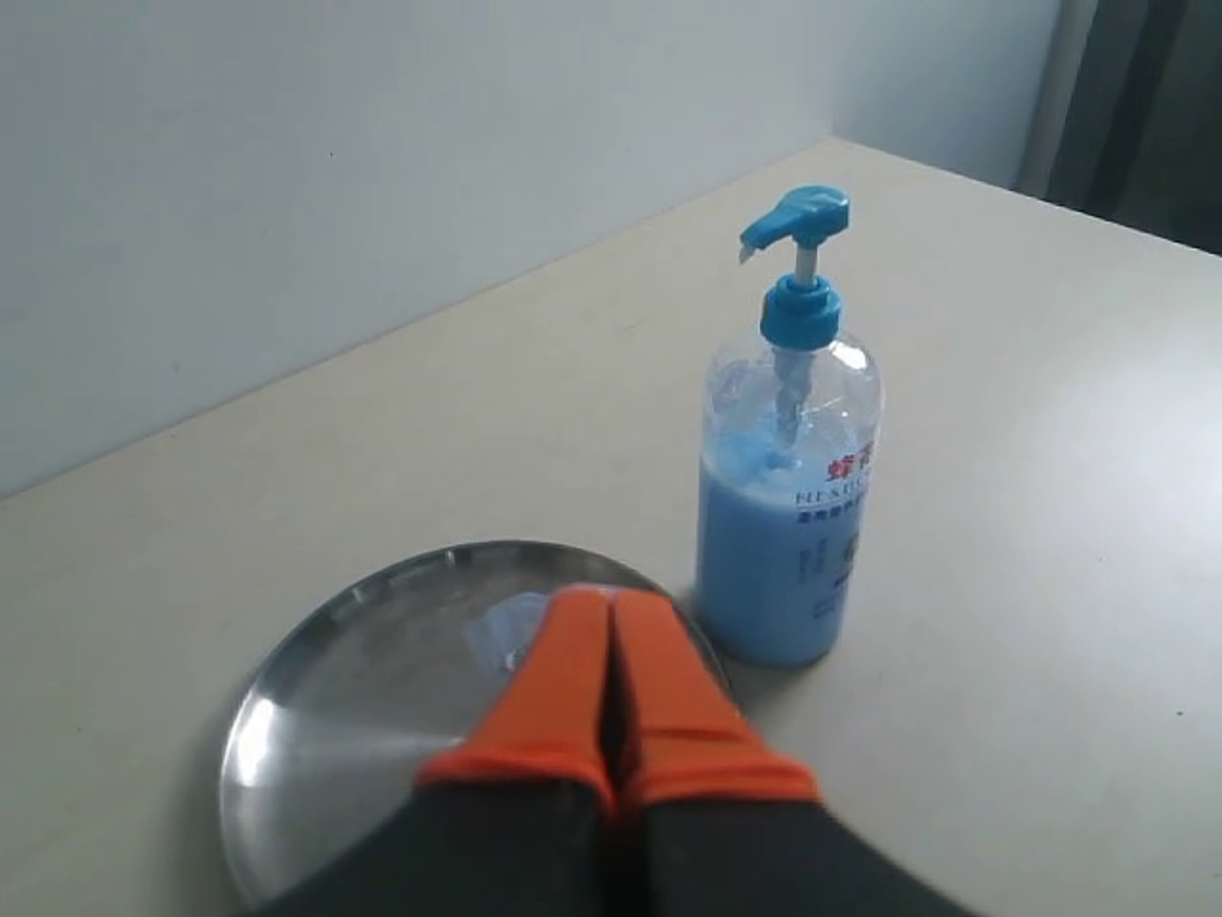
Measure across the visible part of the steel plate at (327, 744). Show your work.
Real span ≈ 22.7 cm
Opposite edges: (220, 826), (550, 543)
Apparent span = √((550 - 220)² + (826 - 543)²) = 435 px
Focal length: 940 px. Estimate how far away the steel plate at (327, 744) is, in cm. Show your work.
Depth = focal length × real span / apparent span = 940 × 22.7 / 435 = 49.1 cm
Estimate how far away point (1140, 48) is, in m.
1.73
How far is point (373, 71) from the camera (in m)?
0.68
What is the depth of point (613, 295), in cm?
83.0
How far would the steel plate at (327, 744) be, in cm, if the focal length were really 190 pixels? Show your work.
Depth = focal length × real span / apparent span = 190 × 22.7 / 435 = 9.9 cm
